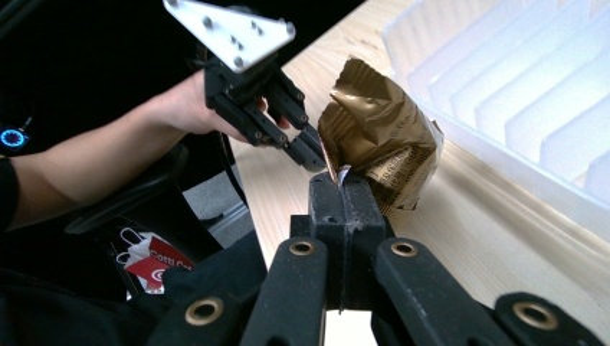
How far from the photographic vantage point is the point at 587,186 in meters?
0.203

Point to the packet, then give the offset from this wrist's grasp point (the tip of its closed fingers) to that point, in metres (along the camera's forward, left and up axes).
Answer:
(377, 136), offset (-0.009, -0.015, 0.021)

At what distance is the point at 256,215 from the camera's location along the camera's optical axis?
369mm

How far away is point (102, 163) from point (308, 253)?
1.359 ft

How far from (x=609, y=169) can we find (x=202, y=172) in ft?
4.957

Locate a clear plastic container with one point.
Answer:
[518,108]

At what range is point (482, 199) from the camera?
236 millimetres

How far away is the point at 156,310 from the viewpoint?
379 mm

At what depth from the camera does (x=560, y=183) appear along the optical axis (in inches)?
6.59

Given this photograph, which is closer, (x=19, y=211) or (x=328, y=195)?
(x=328, y=195)

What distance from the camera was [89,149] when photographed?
38.8cm

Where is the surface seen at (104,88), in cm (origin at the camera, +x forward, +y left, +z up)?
(86.2, 55.5, 23.7)

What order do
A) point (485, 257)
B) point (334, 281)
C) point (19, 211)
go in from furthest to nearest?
point (19, 211), point (485, 257), point (334, 281)

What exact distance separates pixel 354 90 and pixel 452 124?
0.175 m

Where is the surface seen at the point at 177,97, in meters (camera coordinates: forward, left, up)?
(0.328, 0.133, 0.081)

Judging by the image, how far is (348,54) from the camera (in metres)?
0.469

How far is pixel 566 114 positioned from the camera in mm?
237

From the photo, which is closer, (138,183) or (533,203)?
(533,203)

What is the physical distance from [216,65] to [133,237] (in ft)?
4.465
